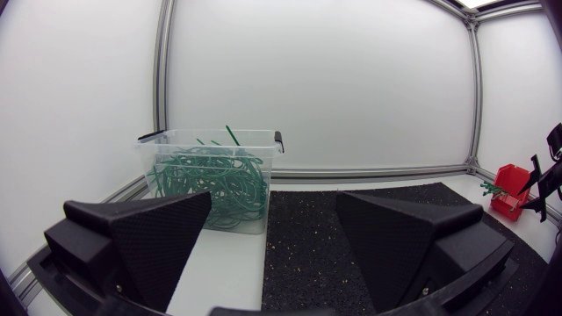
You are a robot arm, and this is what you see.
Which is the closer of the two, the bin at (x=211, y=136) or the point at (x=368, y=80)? bin at (x=211, y=136)
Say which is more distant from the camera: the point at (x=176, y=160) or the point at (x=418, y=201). point at (x=418, y=201)
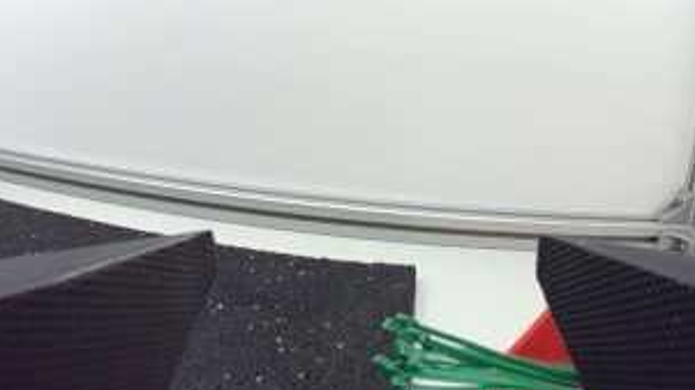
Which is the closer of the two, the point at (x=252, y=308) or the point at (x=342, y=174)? point at (x=252, y=308)
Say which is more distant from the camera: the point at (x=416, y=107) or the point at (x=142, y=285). point at (x=416, y=107)
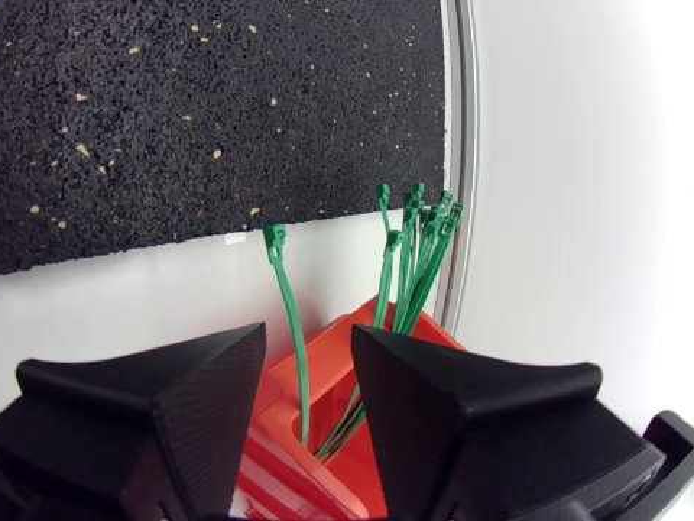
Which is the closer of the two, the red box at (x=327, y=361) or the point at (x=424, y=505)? point at (x=424, y=505)
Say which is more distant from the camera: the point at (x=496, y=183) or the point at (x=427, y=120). point at (x=496, y=183)
